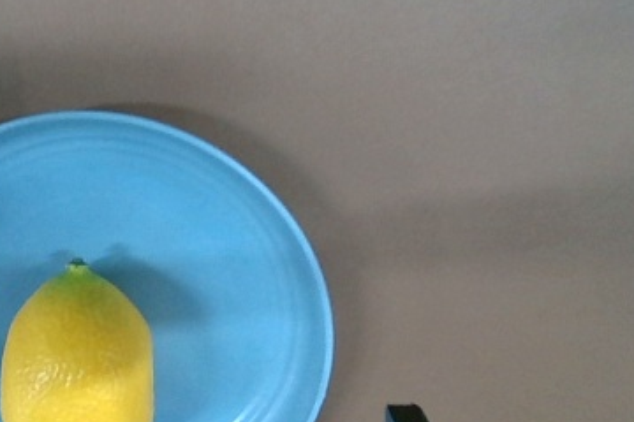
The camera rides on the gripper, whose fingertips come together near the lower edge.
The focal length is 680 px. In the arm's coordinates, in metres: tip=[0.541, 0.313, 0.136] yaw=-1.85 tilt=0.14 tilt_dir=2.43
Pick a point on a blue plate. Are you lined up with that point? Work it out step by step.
Blue plate: at (245, 271)
Going straight down, the gripper lands at: (220, 237)
Gap right in the picture ≈ 0.010 m
Gap up in the picture ≈ -0.016 m
Picture right, in the arm's axes = (cos(yaw), sin(yaw)) = (cos(-1.85), sin(-1.85)) = (-0.276, -0.961)
Picture up, in the arm's axes = (-sin(yaw), cos(yaw)) = (0.961, -0.276)
Move = gap right · picture right + gap up · picture up = 0.010 · (-0.276, -0.961) + (-0.016) · (0.961, -0.276) = (-0.018, -0.005) m
New position = tip + move = (0.541, 0.313) + (-0.018, -0.005) = (0.523, 0.308) m
Distance to move = √((-0.018)² + (-0.005)²) = 0.019 m
Lined up (within 0.02 m)? 0.019 < 0.02, so yes
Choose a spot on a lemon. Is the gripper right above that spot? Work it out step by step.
Lemon: at (78, 377)
Going straight down, the gripper lands at: (220, 237)
Gap right in the picture ≈ -0.051 m
Gap up in the picture ≈ -0.040 m
Picture right, in the arm's axes = (cos(yaw), sin(yaw)) = (cos(-1.85), sin(-1.85)) = (-0.276, -0.961)
Picture up, in the arm's axes = (-sin(yaw), cos(yaw)) = (0.961, -0.276)
Move = gap right · picture right + gap up · picture up = -0.051 · (-0.276, -0.961) + (-0.040) · (0.961, -0.276) = (-0.024, 0.060) m
New position = tip + move = (0.541, 0.313) + (-0.024, 0.060) = (0.517, 0.373) m
Distance to move = √((-0.024)² + 0.060²) = 0.065 m
Lined up (within 0.02 m)? 0.065 ≥ 0.02, so no
